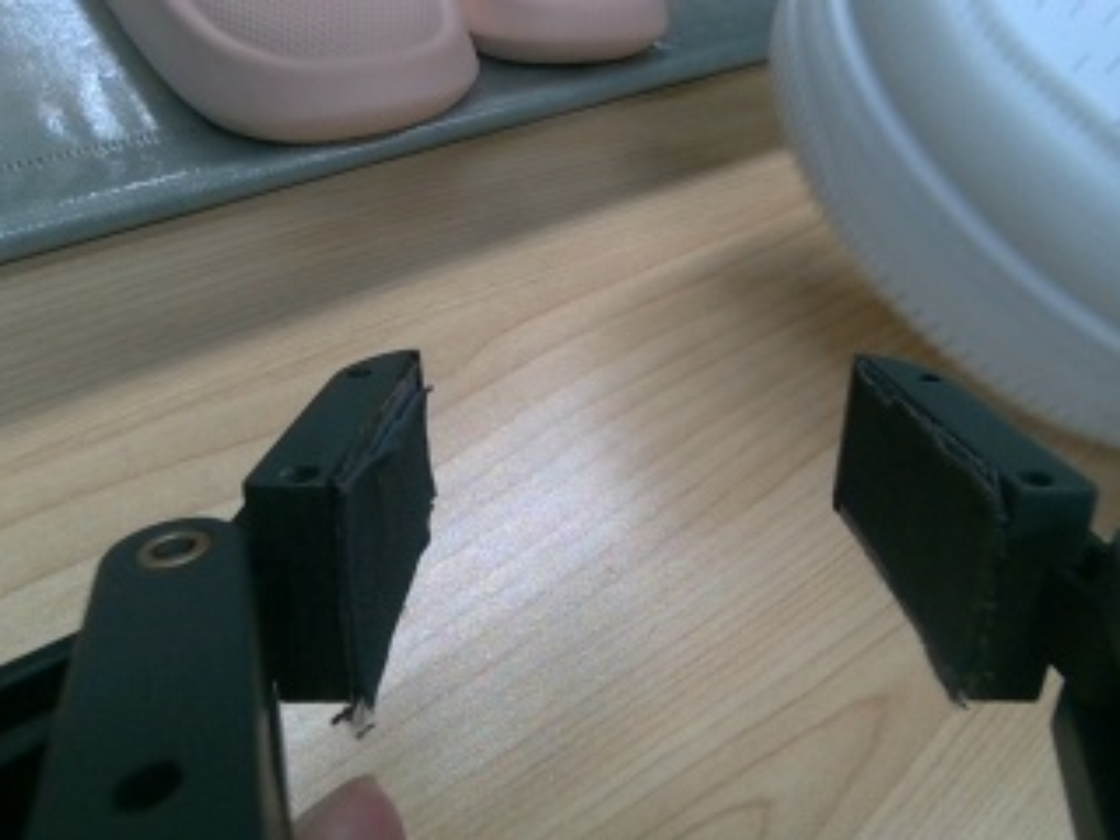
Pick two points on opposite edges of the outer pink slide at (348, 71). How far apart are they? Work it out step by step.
Real size ≈ 8.6 cm
Edges: (159, 71), (477, 71)
Apparent size = 477 − 159 = 318 px
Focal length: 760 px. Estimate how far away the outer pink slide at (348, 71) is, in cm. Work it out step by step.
Distance = focal length × real size ÷ apparent size = 760 × 8.6 ÷ 318 = 20.6 cm
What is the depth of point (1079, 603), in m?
0.077
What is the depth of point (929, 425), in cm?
9.3
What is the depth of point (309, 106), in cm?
19.7
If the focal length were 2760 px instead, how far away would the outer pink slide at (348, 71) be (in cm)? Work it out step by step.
Distance = focal length × real size ÷ apparent size = 2760 × 8.6 ÷ 318 = 74.6 cm
